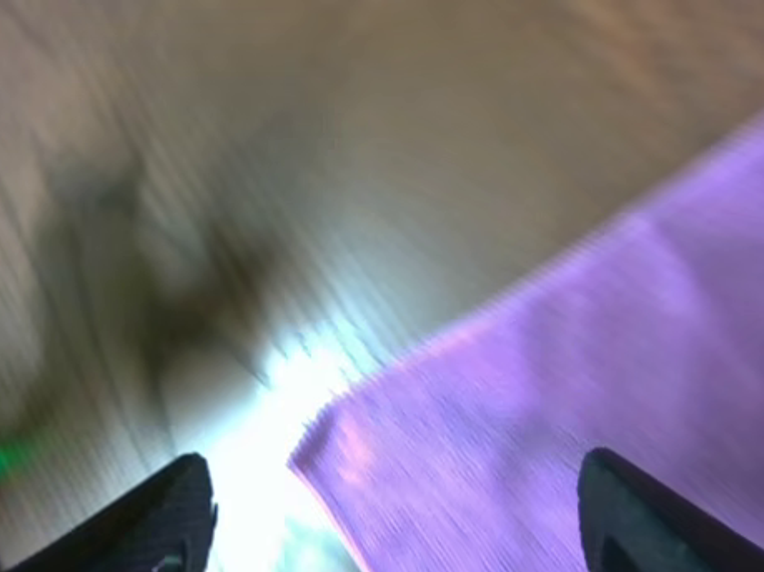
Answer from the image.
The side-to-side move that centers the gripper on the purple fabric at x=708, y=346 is 4.3 inches to the right.
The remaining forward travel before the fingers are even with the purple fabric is 3.5 inches.
